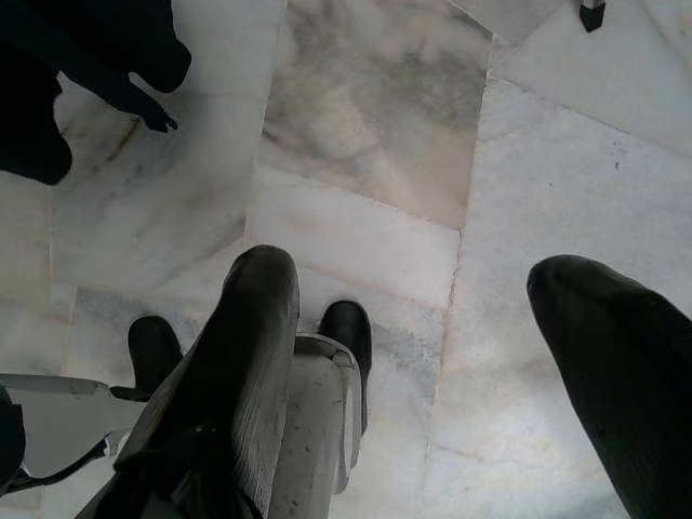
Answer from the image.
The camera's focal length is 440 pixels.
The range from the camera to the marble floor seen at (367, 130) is 60.0 centimetres.
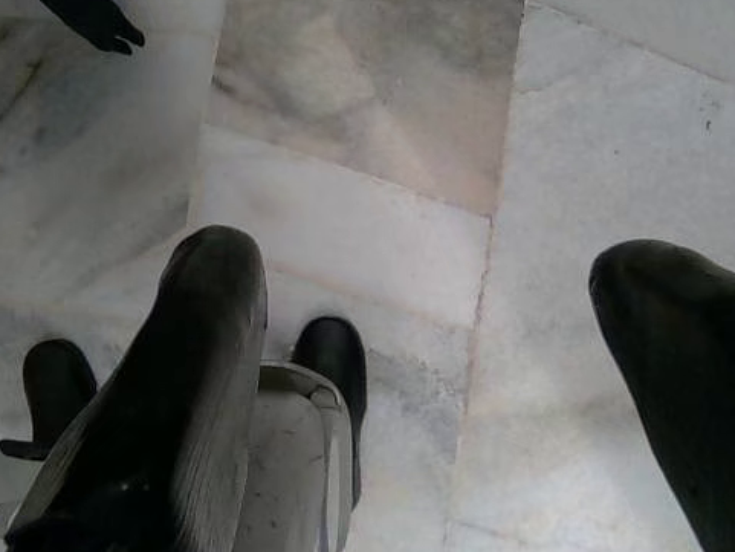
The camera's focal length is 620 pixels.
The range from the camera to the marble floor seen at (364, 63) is 59.0 centimetres.
